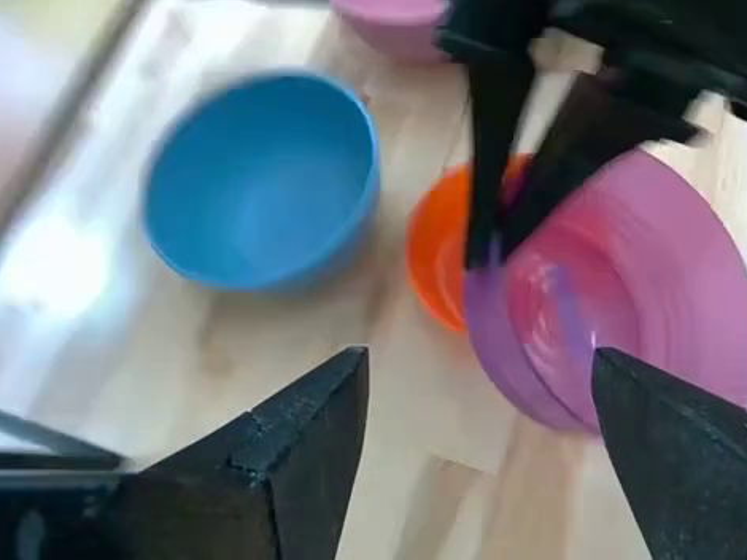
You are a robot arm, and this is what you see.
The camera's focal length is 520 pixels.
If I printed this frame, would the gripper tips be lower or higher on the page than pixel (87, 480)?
higher

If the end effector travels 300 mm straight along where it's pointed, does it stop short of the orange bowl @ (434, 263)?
no

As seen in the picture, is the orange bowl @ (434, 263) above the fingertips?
yes

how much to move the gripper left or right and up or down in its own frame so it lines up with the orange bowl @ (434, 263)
11 mm left and 49 mm down

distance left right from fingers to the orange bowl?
11 mm left

